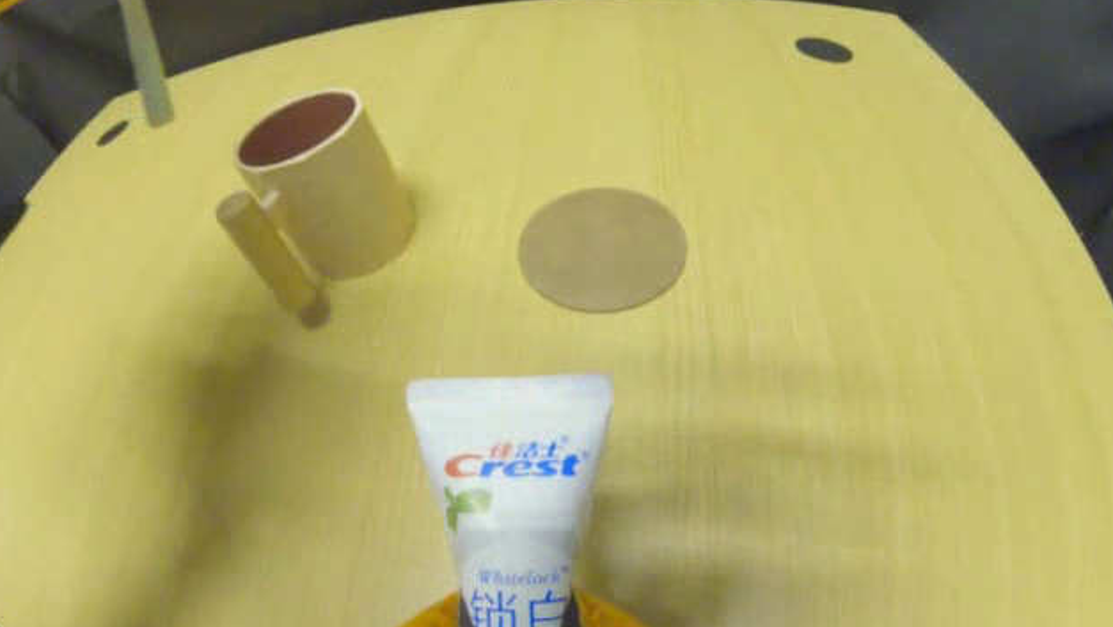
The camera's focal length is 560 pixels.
Q: How wide is the round coaster where the fingers would close on it?
A: 8.8cm
Q: Which of these is closer to the viewer: the round coaster or the beige cup?
A: the beige cup
